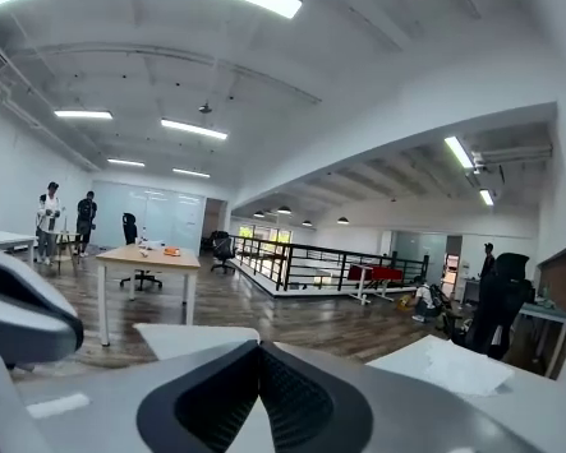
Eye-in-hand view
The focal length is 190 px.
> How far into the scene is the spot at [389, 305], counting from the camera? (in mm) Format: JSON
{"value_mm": 3637}
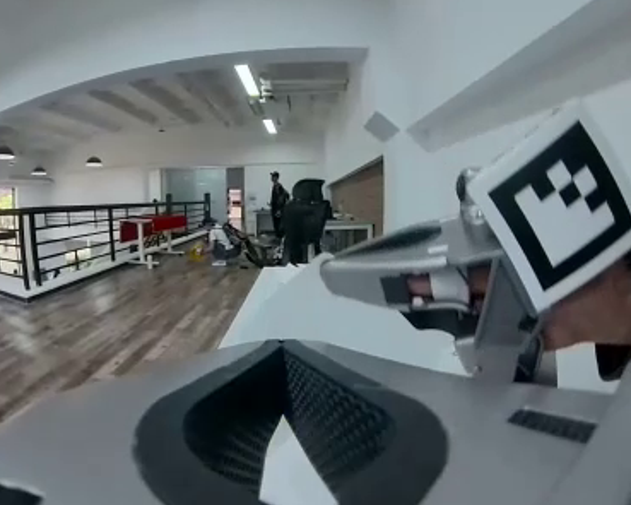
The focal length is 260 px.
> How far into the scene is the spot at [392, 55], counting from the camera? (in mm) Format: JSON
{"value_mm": 1525}
